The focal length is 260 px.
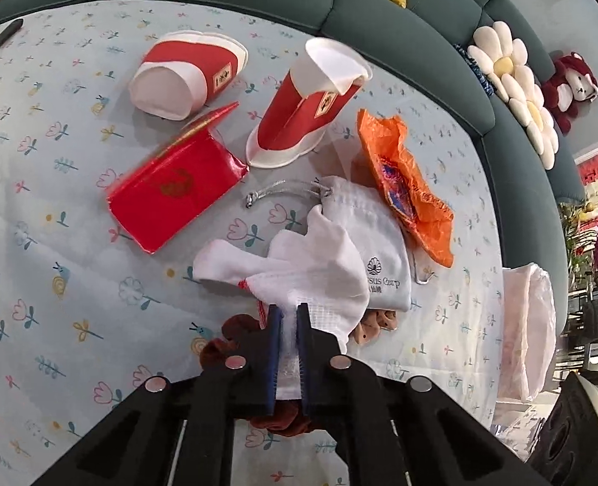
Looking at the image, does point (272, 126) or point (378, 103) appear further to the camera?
point (378, 103)

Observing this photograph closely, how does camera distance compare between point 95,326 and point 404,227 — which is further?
point 404,227

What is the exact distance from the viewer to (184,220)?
0.148m

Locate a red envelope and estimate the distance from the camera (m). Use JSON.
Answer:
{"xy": [173, 193], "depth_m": 0.149}

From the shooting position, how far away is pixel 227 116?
0.596ft

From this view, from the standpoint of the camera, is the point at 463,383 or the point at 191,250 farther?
the point at 463,383

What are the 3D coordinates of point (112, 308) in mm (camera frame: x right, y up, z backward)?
(-107, -38, -119)

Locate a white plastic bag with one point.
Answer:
(525, 324)

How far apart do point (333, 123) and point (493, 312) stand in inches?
11.91

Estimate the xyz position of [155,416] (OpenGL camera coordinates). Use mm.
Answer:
(-36, -45, -49)

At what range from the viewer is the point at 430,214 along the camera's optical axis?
21.9 cm

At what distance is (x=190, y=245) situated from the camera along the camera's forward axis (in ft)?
0.488

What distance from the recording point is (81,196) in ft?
0.406

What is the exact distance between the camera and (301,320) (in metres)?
0.107

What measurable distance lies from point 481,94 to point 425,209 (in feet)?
2.865

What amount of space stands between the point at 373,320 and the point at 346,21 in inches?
27.41

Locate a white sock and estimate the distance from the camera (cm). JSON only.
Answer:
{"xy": [308, 273], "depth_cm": 13.3}

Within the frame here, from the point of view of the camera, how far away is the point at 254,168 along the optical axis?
0.179 meters

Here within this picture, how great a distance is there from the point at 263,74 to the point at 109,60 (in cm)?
15.2

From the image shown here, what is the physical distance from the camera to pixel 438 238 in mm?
217
